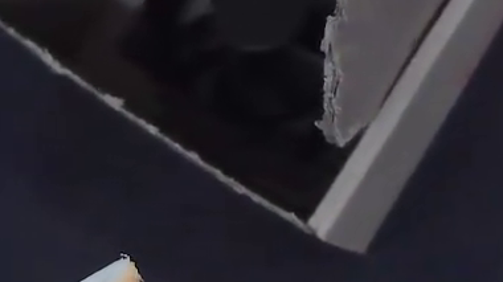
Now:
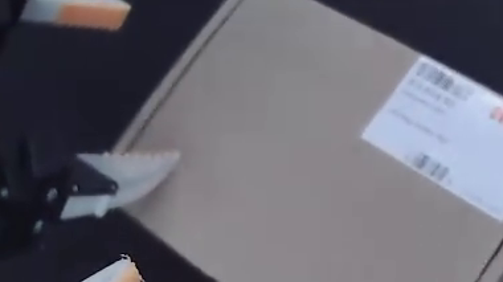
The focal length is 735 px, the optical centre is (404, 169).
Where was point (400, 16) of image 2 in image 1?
out of view
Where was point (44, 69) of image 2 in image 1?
out of view
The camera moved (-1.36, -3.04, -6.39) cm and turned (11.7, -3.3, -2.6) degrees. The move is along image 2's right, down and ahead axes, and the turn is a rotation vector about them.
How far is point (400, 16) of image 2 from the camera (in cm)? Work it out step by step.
Same point in image 1: out of view, so can't triangulate
Estimated depth ≈ 43.1 cm
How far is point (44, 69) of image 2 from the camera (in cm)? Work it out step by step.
Same point in image 1: out of view, so can't triangulate
Estimated depth ≈ 45.3 cm
